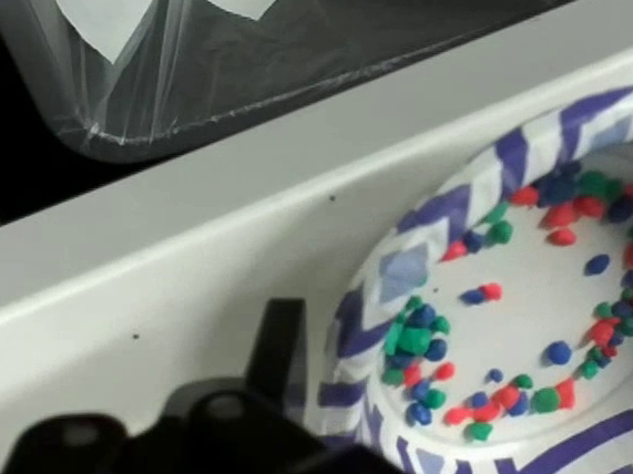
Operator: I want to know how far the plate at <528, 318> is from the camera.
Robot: 22.7 cm
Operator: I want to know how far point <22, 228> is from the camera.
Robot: 20.3 cm
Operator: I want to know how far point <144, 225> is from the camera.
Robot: 19.1 cm
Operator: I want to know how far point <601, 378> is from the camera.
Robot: 24.7 cm
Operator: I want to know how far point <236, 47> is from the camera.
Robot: 55.0 cm
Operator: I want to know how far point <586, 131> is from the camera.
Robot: 15.8 cm
